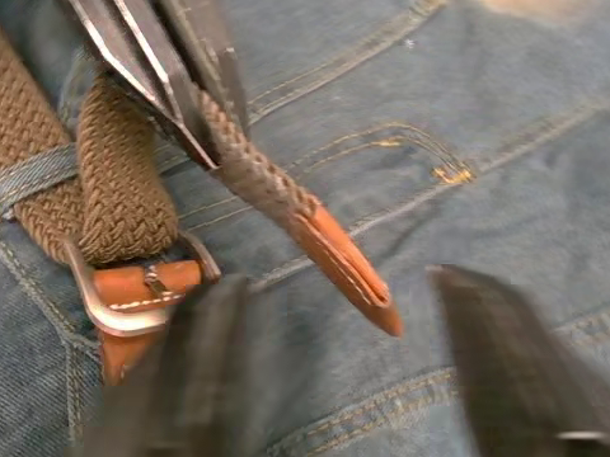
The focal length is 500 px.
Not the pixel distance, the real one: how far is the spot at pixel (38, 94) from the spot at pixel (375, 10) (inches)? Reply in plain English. Roughly 6.2 inches in a straight line.
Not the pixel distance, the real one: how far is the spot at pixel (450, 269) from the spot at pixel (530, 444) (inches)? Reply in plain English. Roughly 1.6 inches in a straight line.
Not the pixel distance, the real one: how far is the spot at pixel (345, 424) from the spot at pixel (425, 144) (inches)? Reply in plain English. Roughly 4.7 inches in a straight line.
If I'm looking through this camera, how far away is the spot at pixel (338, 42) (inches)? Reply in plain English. Close to 9.1 inches.
